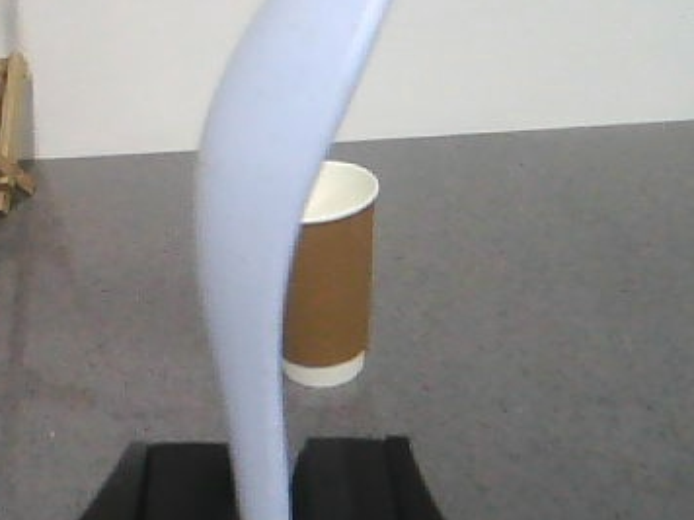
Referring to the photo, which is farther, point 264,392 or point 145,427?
point 145,427

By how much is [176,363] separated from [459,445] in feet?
0.690

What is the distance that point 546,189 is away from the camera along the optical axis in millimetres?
900

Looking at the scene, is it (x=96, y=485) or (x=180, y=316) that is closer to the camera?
(x=96, y=485)

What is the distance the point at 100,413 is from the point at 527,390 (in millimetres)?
279

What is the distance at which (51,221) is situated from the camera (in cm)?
89.0

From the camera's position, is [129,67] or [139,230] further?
[129,67]

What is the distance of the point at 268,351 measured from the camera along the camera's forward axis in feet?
0.330

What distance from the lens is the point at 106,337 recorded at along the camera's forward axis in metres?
0.707

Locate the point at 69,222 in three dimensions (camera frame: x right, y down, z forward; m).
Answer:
(-0.259, -0.034, 0.885)

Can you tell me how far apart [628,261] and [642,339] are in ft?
0.356

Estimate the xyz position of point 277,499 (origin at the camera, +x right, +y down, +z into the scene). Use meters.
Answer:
(-0.007, 0.026, 0.103)

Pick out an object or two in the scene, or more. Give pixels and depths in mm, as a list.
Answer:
- cup [328, 277]: 592 mm
- pale blue spoon [283, 168]: 99 mm

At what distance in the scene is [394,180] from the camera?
3.080 feet

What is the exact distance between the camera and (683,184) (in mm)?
891

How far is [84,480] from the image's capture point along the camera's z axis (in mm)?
572

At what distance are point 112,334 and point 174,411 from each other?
11.5 cm

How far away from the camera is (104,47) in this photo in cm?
98.7
